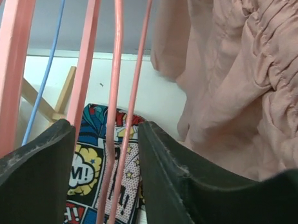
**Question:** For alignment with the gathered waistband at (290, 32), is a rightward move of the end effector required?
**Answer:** Yes

